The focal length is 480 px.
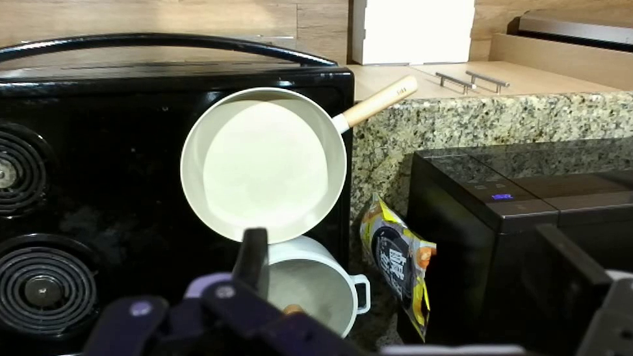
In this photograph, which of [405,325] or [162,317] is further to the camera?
[405,325]

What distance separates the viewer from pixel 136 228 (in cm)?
87.0

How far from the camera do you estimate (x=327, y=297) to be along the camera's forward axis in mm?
916

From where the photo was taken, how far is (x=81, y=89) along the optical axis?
772 millimetres

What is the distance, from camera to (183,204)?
87.4cm

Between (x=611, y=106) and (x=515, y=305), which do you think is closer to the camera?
(x=515, y=305)

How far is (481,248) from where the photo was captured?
0.756 metres

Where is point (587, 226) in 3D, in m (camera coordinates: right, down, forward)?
(0.418, 0.075, 0.738)

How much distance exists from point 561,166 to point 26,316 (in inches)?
41.28

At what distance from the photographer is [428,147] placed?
1012 mm

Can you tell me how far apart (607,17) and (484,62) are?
0.391 metres

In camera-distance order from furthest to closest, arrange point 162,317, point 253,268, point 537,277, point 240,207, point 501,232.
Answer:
point 240,207
point 501,232
point 537,277
point 253,268
point 162,317

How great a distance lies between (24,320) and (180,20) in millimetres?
1072

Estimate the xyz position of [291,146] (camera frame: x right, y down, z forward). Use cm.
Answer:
(-4.5, -5.6, 86.3)

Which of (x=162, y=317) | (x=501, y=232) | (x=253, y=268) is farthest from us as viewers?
(x=501, y=232)

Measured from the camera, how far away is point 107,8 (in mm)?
1536

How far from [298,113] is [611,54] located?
3.201 feet

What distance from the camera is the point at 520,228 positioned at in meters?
0.710

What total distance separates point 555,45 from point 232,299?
165.9 cm

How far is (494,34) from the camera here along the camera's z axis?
1.859 metres

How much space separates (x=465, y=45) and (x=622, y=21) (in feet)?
1.514

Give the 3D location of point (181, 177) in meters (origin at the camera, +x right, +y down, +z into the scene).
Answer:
(-0.228, 0.000, 0.804)

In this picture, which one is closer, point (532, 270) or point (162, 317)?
point (162, 317)
